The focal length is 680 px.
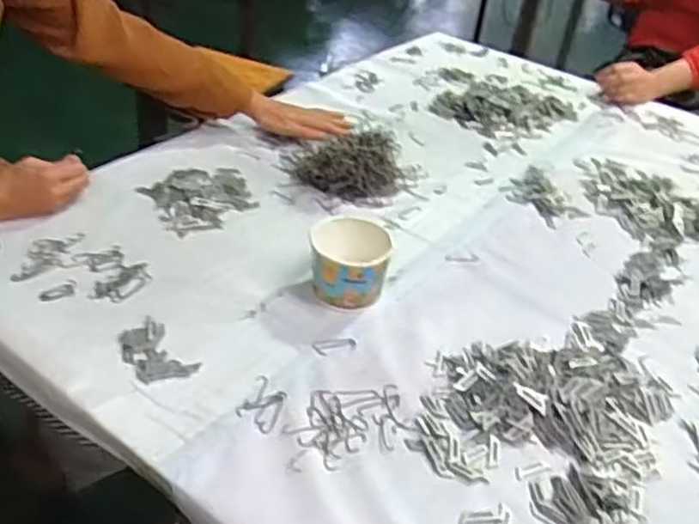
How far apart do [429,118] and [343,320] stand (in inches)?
21.72

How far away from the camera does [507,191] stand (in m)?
1.006

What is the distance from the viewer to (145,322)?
71.4 cm

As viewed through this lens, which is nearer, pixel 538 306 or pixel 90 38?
pixel 538 306

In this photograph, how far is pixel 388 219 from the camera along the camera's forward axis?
932mm

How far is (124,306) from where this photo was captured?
0.734 metres

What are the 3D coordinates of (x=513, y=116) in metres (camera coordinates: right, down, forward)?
(0.287, -0.255, 1.185)

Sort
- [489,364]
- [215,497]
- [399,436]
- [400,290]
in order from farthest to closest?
[400,290]
[489,364]
[399,436]
[215,497]

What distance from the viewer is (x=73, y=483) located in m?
1.180

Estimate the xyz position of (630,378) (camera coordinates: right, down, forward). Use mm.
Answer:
(281, 116, 676)

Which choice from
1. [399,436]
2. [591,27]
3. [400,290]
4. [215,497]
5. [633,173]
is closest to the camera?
[215,497]

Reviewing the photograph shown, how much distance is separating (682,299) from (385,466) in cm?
46.5

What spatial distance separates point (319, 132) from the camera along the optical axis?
1062 mm

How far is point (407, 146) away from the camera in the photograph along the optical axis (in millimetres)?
1106

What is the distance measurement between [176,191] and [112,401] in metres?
0.358

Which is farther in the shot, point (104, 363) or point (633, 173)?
point (633, 173)

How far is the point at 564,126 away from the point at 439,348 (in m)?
0.659

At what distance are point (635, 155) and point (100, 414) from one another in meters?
0.937

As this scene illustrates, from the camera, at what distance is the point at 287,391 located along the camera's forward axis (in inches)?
25.79

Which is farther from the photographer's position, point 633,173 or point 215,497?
point 633,173

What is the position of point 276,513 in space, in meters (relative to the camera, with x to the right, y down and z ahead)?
(-0.059, 0.205, 0.552)

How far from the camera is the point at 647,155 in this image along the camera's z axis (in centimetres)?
114.9

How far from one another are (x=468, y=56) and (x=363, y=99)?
1.121 ft
